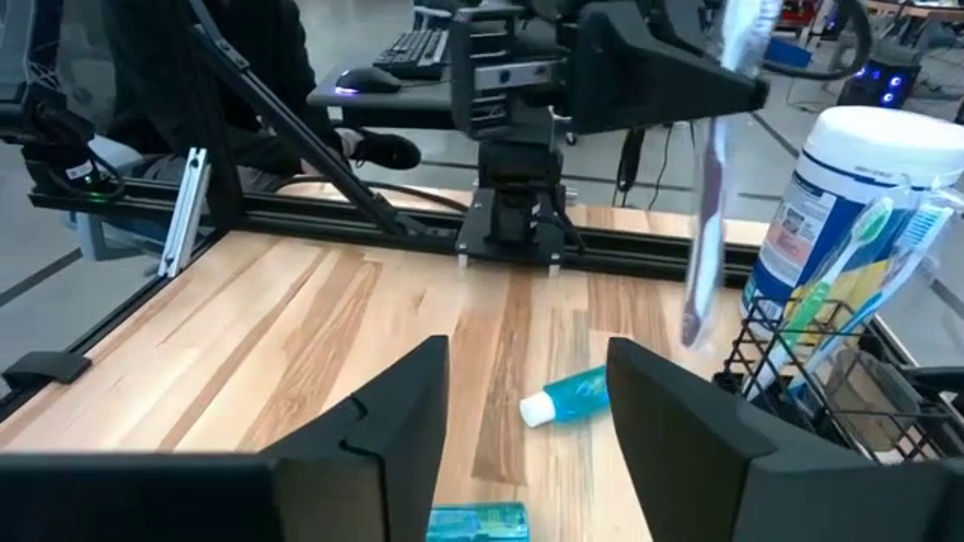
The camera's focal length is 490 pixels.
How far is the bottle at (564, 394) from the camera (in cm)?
37.7
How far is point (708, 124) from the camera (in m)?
0.21
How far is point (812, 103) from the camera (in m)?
4.24
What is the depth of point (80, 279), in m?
1.82
